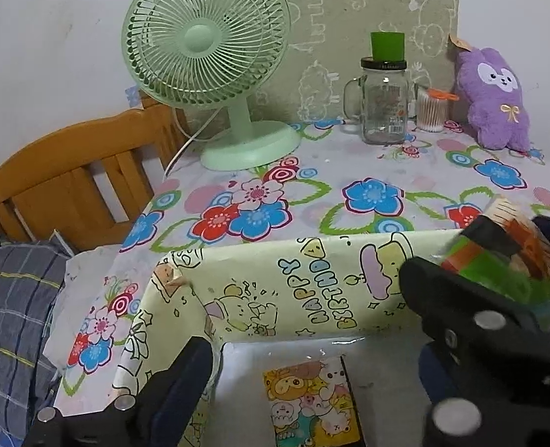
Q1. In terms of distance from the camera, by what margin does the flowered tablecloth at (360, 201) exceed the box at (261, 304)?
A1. roughly 7 in

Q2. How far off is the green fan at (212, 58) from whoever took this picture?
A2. roughly 13 in

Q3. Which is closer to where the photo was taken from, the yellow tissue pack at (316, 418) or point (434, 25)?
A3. the yellow tissue pack at (316, 418)

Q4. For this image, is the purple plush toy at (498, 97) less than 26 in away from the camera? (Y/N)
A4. Y

